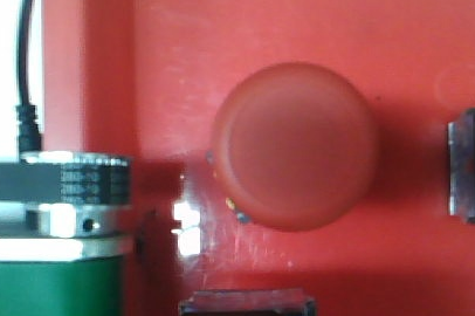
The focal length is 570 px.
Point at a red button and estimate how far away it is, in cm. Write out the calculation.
Location: (296, 135)
Edges: (294, 63), (294, 229)
Size in the image = 229 - 63 = 166 px
Physical size ~ 3.7 cm
Depth = focal length * physical size / size in the image = 570 * 3.7 / 166 = 12.7 cm
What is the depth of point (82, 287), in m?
0.139
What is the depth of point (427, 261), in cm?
20.3
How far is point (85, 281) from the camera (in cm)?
14.0
